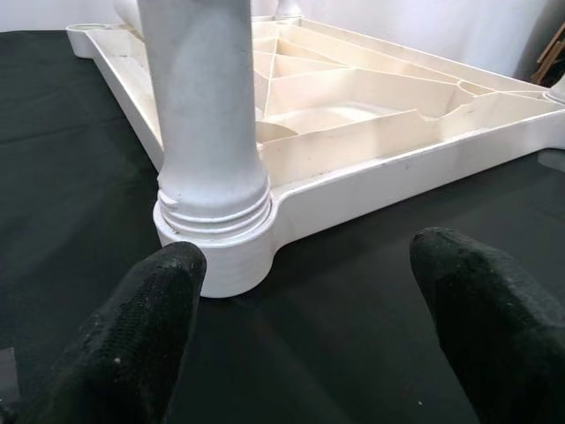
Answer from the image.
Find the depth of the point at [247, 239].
6 in.

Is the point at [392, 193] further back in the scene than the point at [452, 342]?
Yes.

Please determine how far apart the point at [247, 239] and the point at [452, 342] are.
4 in.

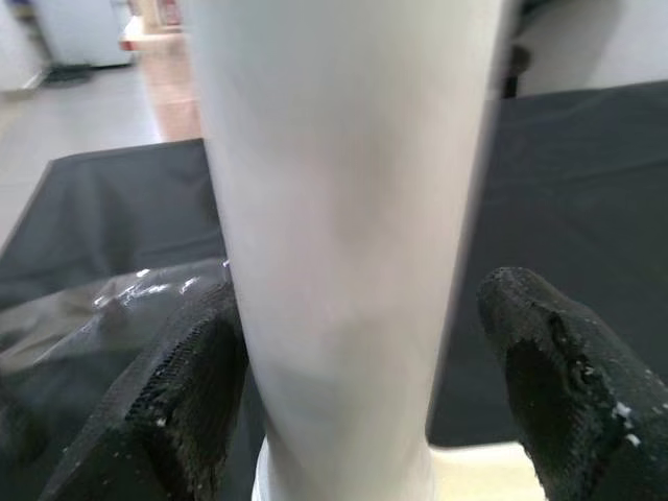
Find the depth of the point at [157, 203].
13 in.

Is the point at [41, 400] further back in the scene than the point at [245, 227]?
Yes.

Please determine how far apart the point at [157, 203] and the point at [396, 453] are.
12 in.

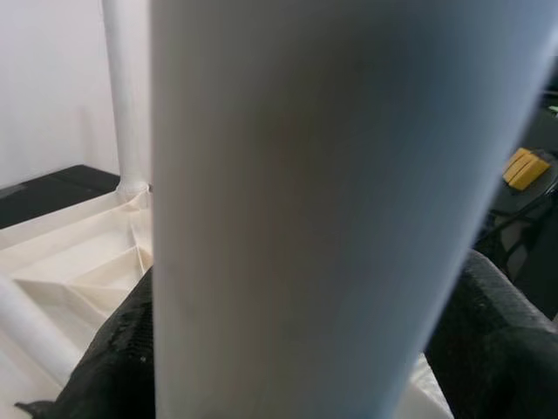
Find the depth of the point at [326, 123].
2 in.

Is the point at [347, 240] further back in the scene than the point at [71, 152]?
No.

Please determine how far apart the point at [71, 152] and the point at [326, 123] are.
34 in.

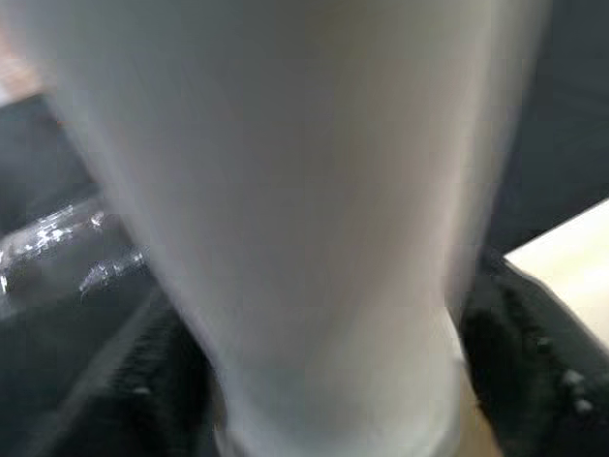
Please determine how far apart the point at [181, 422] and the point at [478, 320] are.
2 in.

